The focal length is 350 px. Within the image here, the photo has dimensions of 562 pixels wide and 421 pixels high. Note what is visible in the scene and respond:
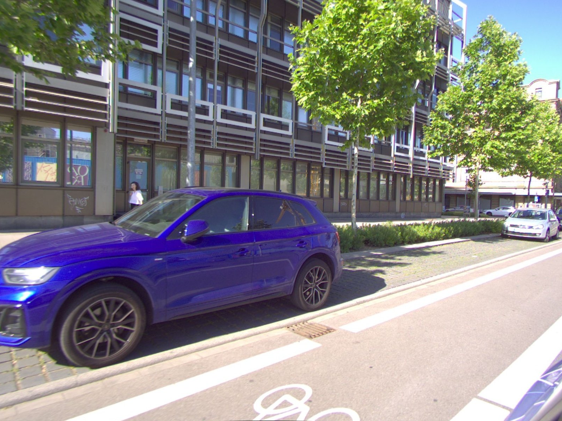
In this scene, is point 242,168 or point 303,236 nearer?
point 303,236

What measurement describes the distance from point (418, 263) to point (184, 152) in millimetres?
12238

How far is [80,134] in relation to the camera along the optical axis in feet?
38.5

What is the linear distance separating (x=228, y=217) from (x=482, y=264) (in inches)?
309

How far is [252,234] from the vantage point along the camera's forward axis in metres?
4.26

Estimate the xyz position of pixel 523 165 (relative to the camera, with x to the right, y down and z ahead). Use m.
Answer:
(16.96, -3.02, 24.99)

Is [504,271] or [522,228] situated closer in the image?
[504,271]

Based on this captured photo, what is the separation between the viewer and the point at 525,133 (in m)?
15.6

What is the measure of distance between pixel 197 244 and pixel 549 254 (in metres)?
12.1

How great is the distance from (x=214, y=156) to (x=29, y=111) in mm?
8628

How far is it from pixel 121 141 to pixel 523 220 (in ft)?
59.8

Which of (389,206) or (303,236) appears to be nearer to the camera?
(303,236)

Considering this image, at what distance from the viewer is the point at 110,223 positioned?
414 cm

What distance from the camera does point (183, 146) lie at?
1667 cm

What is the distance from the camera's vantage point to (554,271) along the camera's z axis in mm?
8377

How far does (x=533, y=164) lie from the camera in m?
24.8

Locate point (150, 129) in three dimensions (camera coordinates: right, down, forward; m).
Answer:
(-5.89, -3.52, 15.44)

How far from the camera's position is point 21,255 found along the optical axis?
10.2 feet

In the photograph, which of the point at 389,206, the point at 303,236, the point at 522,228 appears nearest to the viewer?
the point at 303,236

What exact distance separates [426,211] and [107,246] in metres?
31.6

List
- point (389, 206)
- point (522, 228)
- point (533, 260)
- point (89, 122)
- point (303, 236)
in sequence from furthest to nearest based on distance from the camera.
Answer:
1. point (389, 206)
2. point (522, 228)
3. point (89, 122)
4. point (533, 260)
5. point (303, 236)

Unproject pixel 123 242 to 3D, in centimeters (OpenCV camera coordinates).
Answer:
(-152, 29, 333)

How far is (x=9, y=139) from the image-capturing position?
10.4 meters
